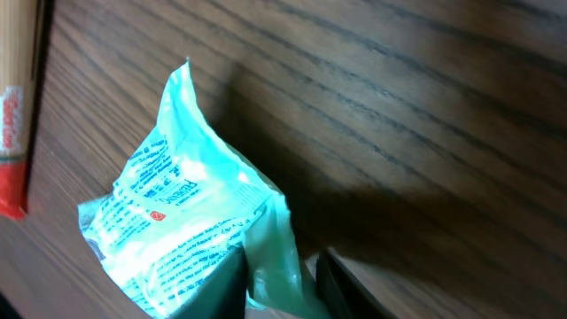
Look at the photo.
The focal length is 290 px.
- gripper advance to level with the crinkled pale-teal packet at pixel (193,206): 0.7 centimetres
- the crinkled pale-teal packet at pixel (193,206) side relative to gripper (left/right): left
